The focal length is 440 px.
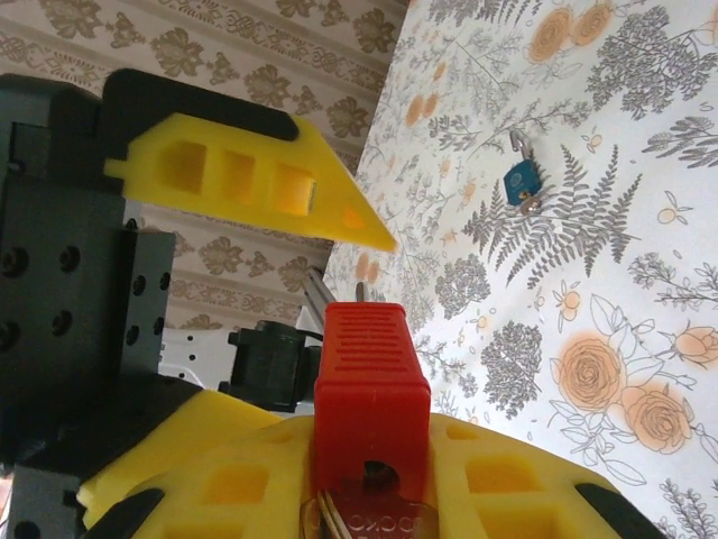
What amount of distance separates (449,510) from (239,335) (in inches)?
15.50

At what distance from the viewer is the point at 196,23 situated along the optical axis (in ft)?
2.064

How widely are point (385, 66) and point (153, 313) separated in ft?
2.258

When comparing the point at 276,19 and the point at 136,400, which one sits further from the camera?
the point at 276,19

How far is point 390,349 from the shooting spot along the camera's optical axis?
8.9 cm

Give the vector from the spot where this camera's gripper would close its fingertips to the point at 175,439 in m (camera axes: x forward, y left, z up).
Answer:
(0.024, 0.051, -0.010)

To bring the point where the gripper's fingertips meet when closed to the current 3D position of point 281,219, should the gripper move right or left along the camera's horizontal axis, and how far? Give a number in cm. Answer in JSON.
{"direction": "left", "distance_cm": 2.0}

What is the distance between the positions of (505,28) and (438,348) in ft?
0.950

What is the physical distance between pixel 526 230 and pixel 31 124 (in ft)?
0.937

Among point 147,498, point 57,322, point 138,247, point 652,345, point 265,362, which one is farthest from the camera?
point 265,362

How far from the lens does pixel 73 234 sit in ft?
0.345

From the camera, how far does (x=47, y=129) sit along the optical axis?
0.287ft

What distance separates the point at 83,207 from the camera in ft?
0.346

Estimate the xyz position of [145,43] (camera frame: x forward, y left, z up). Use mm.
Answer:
(617, 309, 321)

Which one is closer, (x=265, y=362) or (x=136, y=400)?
(x=136, y=400)

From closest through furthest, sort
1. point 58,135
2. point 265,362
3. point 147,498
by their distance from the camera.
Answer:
point 147,498
point 58,135
point 265,362

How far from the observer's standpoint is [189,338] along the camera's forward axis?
411 millimetres

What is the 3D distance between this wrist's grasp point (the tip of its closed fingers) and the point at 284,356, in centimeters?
35.6

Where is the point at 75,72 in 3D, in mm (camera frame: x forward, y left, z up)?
(601, 398, 273)

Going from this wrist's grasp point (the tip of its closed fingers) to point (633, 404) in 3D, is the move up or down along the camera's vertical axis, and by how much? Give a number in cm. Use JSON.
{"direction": "down", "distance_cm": 3.0}

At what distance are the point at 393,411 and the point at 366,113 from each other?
0.725 m

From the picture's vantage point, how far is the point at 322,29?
2.237 ft

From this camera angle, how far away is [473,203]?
0.372m

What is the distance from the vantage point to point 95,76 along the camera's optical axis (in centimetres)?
61.0

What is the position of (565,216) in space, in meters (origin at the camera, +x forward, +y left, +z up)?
(0.277, -0.129, 0.034)

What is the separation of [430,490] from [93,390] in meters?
0.106

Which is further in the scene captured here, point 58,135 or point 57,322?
point 57,322
